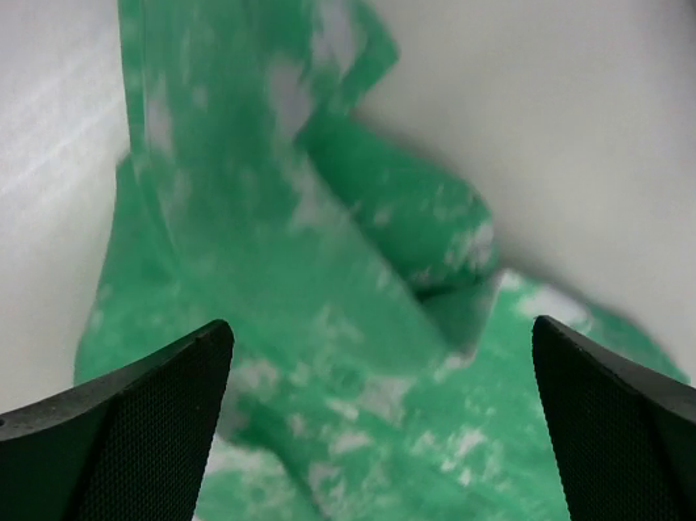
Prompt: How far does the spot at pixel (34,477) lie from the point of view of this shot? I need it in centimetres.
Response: Roughly 6.9 centimetres from the viewpoint.

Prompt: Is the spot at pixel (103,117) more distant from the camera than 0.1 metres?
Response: Yep

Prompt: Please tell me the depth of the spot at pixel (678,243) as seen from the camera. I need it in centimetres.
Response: It's roughly 34.1 centimetres from the lens.

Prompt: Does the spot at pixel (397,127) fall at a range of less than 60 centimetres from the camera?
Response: Yep

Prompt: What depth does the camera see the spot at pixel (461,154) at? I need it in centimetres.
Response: Looks like 27.8 centimetres.

